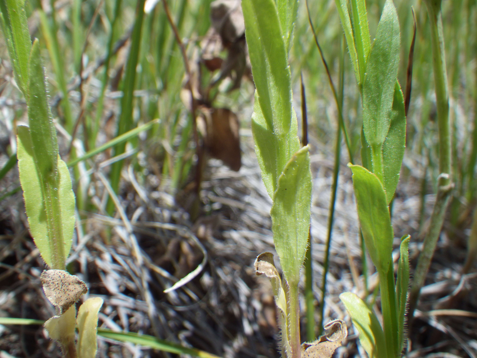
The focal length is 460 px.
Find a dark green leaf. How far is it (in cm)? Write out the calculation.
Pixel: (41, 118)
Endpoints: (35, 40), (48, 179)
Apparent size = sqrt((48 - 35)^2 + (179 - 40)^2) = 140 px
True size ≈ 2.5 cm
Distance = focal length * true size / apparent size = 460 * 2.5 / 140 = 8.2 cm
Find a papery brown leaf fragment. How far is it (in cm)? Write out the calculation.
Pixel: (223, 136)
Endpoints: (213, 108), (235, 171)
Apparent size = sqrt((235 - 213)^2 + (171 - 108)^2) = 67 px
True size ≈ 2.3 cm
Distance = focal length * true size / apparent size = 460 * 2.3 / 67 = 15.8 cm
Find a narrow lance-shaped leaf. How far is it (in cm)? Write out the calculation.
Pixel: (293, 214)
Endpoints: (288, 282), (298, 150)
Apparent size = sqrt((298 - 288)^2 + (282 - 150)^2) = 132 px
True size ≈ 2.4 cm
Distance = focal length * true size / apparent size = 460 * 2.4 / 132 = 8.4 cm
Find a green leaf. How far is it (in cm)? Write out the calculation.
Pixel: (41, 204)
Endpoints: (23, 125), (63, 265)
Apparent size = sqrt((63 - 23)^2 + (265 - 125)^2) = 146 px
True size ≈ 2.8 cm
Distance = focal length * true size / apparent size = 460 * 2.8 / 146 = 8.8 cm
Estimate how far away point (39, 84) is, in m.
0.082
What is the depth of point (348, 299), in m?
0.094
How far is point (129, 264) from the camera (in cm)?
15.6
